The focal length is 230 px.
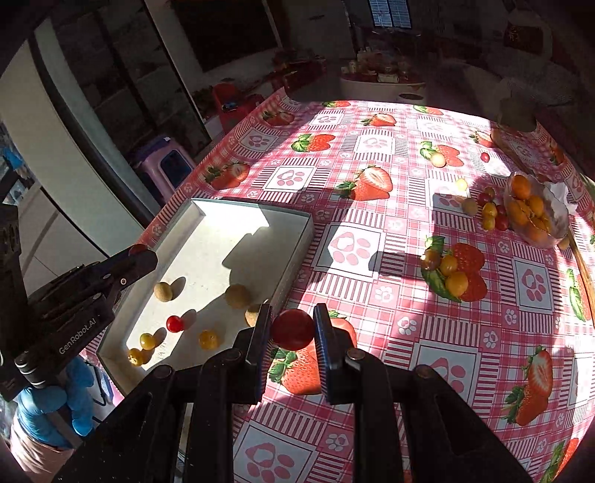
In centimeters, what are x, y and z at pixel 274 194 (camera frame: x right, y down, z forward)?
(-2.7, -9.2, 34.4)

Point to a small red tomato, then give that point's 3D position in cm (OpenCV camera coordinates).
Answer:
[292,329], at (0.0, 3.7, 10.8)

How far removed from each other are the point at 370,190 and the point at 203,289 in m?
0.256

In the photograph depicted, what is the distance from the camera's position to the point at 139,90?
106.0cm

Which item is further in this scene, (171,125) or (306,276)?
(171,125)

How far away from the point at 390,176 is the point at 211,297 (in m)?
0.299

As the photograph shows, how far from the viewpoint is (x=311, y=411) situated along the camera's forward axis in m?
0.165

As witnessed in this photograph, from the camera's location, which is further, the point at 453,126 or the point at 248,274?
the point at 453,126

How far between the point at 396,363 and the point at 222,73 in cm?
281.0

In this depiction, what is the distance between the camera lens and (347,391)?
64 millimetres

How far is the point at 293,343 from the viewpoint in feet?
0.352

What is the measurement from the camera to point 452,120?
0.374 m

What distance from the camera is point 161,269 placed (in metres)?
0.302

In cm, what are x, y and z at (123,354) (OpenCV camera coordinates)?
(-23.4, 14.0, 23.2)

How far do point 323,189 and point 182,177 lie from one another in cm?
131.7

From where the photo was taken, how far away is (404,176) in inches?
11.83

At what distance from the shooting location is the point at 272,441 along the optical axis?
0.153m
